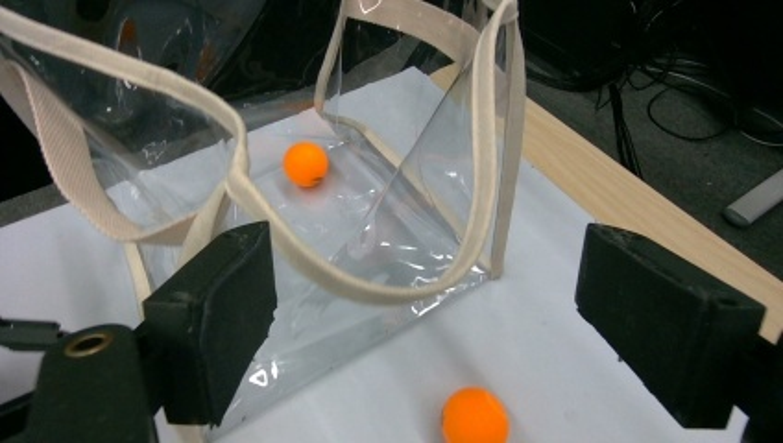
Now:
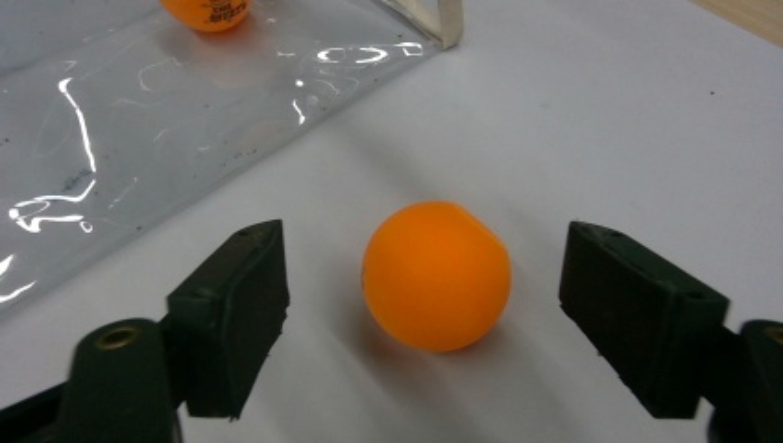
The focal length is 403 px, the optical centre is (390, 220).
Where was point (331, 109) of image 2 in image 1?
[427, 312]
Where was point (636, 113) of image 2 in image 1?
[597, 337]
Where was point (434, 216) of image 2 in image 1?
[477, 402]
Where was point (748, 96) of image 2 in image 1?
hidden
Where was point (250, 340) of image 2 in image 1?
on the gripper
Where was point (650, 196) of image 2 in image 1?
[595, 392]
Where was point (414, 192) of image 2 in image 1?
[467, 370]
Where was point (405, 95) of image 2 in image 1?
[468, 307]
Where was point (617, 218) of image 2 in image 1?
[574, 402]
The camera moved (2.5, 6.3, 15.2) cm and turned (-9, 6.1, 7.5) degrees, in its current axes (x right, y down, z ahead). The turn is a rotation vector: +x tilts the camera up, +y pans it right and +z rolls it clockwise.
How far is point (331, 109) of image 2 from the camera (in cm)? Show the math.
Match in image 1: (427, 312)
Lens distortion: small
With the camera's turn undone = (427, 312) rotated by (9, -6.1, -7.5) degrees = (391, 244)
Disparity in y = 244 - 109 = 135 px
Pixels from centre = 244 - 220 = 24 px
Depth = (focal length · move down - pixels from centre · move ahead) / disparity = (403 · 6.3 - 24 · 15.2) / 135 = (2538.9 - 364.8) / 135 = 2174.1 / 135 = 16.1 cm
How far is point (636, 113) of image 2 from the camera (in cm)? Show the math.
Match in image 1: (597, 337)
Lens distortion: small
With the camera's turn undone = (597, 337) rotated by (9, -6.1, -7.5) degrees = (549, 244)
Disparity in y = 244 - 113 = 131 px
Pixels from centre = 244 - 220 = 24 px
Depth = (focal length · move down - pixels from centre · move ahead) / disparity = (403 · 6.3 - 24 · 15.2) / 131 = (2538.9 - 364.8) / 131 = 2174.1 / 131 = 16.6 cm
